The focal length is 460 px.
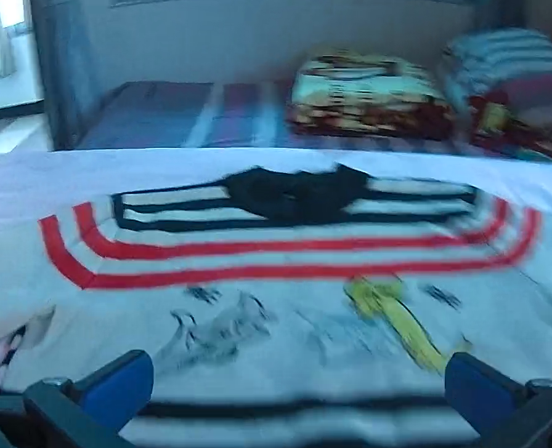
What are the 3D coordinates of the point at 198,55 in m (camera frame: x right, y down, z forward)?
(-0.328, -0.705, 1.809)

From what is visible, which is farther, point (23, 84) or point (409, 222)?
point (23, 84)

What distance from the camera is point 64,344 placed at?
0.956 ft

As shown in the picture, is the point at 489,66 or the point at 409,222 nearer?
the point at 409,222

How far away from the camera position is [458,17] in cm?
170.3

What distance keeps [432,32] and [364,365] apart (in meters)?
1.809

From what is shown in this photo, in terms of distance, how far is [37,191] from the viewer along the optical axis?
0.483 meters

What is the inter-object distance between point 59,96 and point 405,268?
181.6 centimetres

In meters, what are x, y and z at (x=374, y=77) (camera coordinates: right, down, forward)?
(0.304, -0.465, 1.368)

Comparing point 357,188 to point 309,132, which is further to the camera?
point 309,132

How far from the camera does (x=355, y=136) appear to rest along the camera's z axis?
129.1 centimetres

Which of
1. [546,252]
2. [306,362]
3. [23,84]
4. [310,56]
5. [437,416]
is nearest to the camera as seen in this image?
[437,416]

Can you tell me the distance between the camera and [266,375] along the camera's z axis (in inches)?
10.79

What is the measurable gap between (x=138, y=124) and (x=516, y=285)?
1.333 m

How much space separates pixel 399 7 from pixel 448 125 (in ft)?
2.480

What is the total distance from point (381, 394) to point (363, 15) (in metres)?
1.776

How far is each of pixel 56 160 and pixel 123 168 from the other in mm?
113

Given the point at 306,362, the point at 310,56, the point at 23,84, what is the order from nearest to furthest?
the point at 306,362, the point at 310,56, the point at 23,84

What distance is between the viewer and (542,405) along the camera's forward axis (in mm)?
78

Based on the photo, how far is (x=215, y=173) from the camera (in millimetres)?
522

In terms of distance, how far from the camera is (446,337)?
29.7 centimetres

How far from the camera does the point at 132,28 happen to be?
1.752 m

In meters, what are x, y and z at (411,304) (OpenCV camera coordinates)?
(0.101, 0.060, 0.330)
